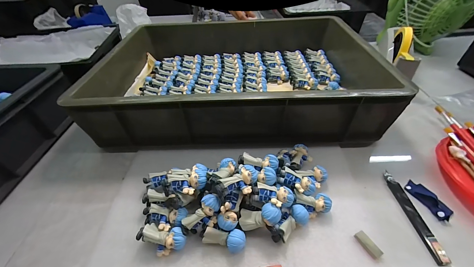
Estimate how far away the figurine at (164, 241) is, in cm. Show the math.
Endpoints: (136, 237), (185, 244)
Physical size ≈ 6.9 cm
Apparent size = √((185 − 136)² + (244 − 237)²) = 49 px
Focal length ≈ 210 px
Distance = focal length × physical size / apparent size = 210 × 6.9 / 49 = 29.6 cm
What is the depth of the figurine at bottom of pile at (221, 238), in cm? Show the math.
Endpoints: (204, 230), (245, 244)
Physical size ≈ 5.9 cm
Apparent size = √((245 − 204)² + (244 − 230)²) = 43 px
Distance = focal length × physical size / apparent size = 210 × 5.9 / 43 = 28.8 cm
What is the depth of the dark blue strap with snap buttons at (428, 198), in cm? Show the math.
Endpoints: (408, 181), (449, 218)
Physical size ≈ 8.7 cm
Apparent size = √((449 − 408)² + (218 − 181)²) = 55 px
Distance = focal length × physical size / apparent size = 210 × 8.7 / 55 = 33.2 cm
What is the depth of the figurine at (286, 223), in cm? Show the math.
Endpoints: (271, 238), (305, 208)
Physical size ≈ 6.5 cm
Apparent size = √((305 − 271)² + (238 − 208)²) = 45 px
Distance = focal length × physical size / apparent size = 210 × 6.5 / 45 = 30.3 cm
